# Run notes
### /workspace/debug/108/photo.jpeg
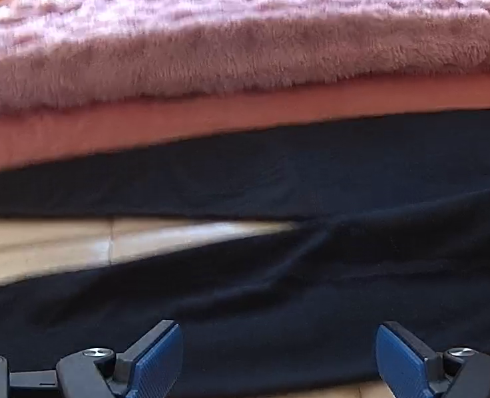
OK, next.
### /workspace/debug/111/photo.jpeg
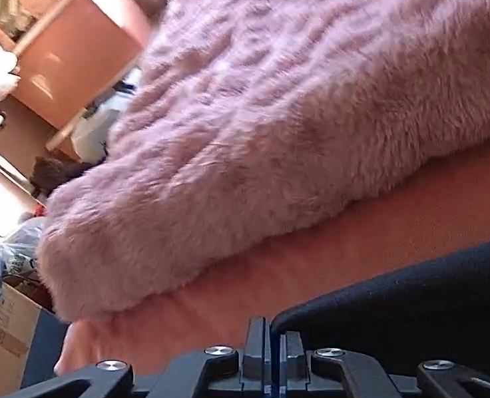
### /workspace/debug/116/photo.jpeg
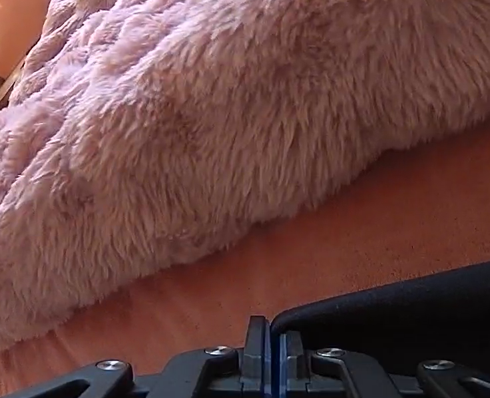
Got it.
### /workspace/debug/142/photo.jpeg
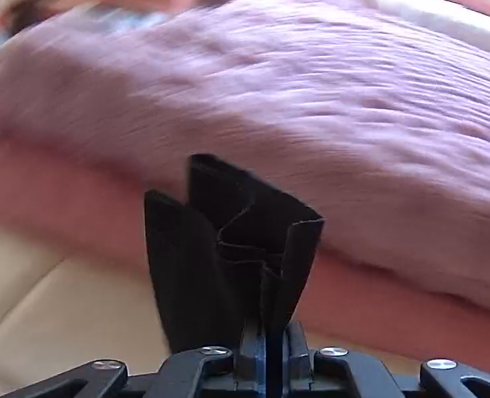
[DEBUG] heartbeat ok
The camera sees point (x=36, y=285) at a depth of 0.39 metres.
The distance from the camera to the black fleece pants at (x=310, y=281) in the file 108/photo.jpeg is 0.39 metres.
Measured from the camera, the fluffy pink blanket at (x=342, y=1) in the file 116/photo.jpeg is 0.17 metres away.
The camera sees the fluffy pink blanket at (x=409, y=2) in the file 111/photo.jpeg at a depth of 0.35 metres.
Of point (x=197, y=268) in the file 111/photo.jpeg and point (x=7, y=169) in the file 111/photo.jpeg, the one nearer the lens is point (x=197, y=268) in the file 111/photo.jpeg.
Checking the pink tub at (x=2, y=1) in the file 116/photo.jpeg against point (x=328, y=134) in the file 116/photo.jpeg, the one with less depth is point (x=328, y=134) in the file 116/photo.jpeg.
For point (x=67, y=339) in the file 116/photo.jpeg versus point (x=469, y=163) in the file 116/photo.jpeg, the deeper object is point (x=67, y=339) in the file 116/photo.jpeg.
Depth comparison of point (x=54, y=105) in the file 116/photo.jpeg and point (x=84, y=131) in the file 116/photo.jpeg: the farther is point (x=54, y=105) in the file 116/photo.jpeg.
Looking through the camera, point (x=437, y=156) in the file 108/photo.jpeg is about 0.51 metres away.
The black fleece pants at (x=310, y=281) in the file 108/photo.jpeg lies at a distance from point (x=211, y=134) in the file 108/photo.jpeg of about 0.26 metres.
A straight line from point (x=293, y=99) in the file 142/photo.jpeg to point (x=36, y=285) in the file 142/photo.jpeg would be 0.38 metres long.
